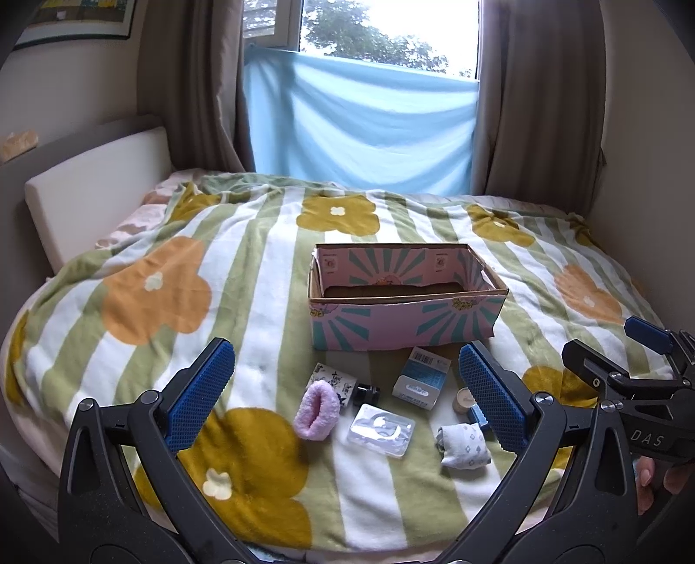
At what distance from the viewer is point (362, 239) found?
69.8cm

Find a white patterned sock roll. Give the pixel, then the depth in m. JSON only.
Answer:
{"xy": [463, 445], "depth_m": 0.253}

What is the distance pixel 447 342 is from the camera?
0.42 m

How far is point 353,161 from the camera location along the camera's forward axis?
1205 mm

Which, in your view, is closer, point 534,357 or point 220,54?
point 534,357

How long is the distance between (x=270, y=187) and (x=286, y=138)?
0.41 m

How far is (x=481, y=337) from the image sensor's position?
0.42 metres

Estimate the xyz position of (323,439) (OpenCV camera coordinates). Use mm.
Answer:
(-32, 228, 294)

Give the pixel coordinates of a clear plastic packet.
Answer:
[379,429]

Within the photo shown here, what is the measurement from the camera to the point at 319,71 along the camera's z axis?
0.97 metres

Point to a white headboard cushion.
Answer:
[95, 190]

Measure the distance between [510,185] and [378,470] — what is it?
1.25 meters

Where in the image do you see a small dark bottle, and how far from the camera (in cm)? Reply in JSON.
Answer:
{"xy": [365, 394], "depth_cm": 33.8}

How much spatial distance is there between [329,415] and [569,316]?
1.886 ft

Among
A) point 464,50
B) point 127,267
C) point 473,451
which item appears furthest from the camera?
point 464,50

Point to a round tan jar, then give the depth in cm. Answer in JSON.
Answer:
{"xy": [463, 400], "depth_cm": 32.7}

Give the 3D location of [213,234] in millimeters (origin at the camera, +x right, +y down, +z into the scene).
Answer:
(-318, -71, 572)

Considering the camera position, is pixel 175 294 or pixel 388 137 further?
pixel 388 137

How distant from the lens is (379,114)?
1.08 meters

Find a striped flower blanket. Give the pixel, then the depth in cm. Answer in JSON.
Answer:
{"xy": [242, 269], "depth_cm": 53.0}

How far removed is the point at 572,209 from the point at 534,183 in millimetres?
330

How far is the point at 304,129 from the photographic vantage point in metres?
1.12

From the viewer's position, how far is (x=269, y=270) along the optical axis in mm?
546
